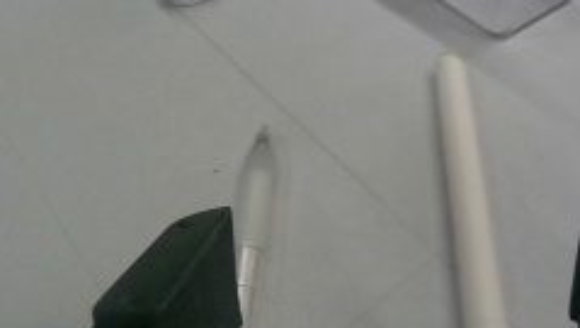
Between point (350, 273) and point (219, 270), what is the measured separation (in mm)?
88

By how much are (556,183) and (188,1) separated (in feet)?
0.613

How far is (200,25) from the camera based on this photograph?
0.846 feet

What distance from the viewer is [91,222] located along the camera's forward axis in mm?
193

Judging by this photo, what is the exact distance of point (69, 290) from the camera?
177 millimetres

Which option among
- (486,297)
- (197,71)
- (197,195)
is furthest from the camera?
(197,71)

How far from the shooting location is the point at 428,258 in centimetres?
17.0

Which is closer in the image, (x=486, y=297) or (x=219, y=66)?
(x=486, y=297)

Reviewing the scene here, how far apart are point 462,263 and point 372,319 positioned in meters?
0.034

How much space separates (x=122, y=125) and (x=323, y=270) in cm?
10.4

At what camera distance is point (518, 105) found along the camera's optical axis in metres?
0.209

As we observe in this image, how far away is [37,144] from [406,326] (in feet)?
0.515

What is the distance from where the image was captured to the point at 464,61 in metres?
0.228

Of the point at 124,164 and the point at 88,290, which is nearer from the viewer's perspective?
the point at 88,290

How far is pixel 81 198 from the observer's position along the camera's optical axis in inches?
7.87

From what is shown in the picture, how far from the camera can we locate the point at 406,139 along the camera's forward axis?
0.203 m

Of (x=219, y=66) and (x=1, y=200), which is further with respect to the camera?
(x=219, y=66)

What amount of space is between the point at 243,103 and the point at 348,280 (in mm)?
91

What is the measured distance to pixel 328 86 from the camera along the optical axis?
0.740 ft

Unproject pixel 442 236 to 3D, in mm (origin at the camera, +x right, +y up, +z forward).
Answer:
(52, -25, 175)

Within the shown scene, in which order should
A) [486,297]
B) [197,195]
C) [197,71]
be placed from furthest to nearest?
[197,71]
[197,195]
[486,297]

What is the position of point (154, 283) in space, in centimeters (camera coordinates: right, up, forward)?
(-1.8, -1.6, 7.3)

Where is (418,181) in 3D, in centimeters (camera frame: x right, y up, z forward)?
(4.8, -0.6, 19.1)
